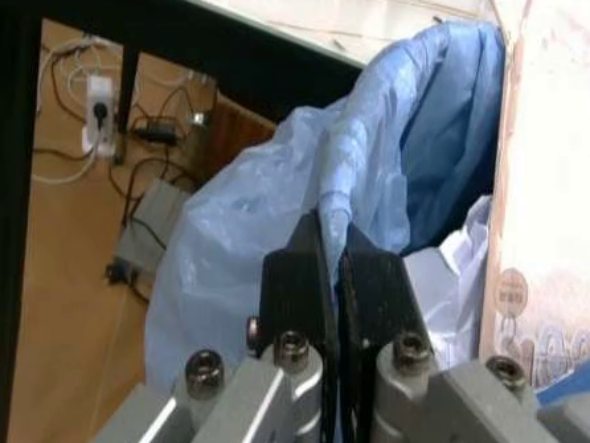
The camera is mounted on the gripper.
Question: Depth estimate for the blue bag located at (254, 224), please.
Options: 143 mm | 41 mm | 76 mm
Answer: 143 mm

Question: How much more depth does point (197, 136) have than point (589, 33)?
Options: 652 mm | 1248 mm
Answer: 1248 mm

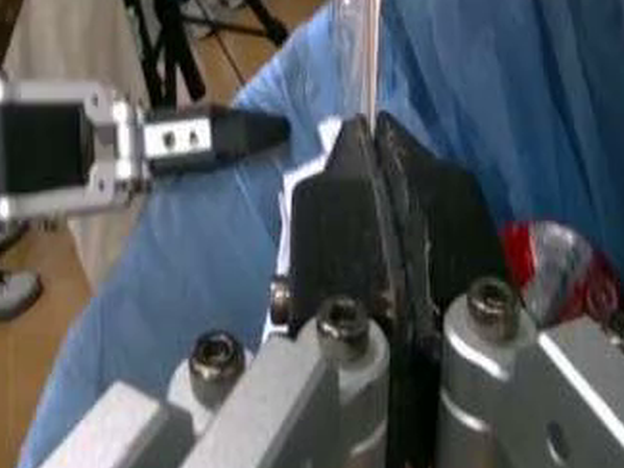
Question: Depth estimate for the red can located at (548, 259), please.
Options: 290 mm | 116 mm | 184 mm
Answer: 184 mm

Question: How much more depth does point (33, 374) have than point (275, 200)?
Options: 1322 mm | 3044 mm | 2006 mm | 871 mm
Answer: 1322 mm

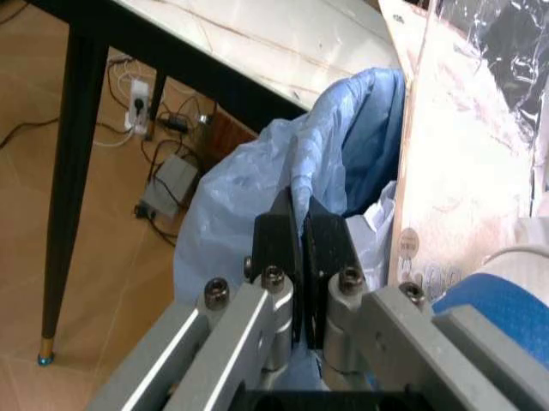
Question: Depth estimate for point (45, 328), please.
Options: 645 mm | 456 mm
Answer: 645 mm

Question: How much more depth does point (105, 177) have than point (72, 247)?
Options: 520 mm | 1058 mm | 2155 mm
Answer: 520 mm

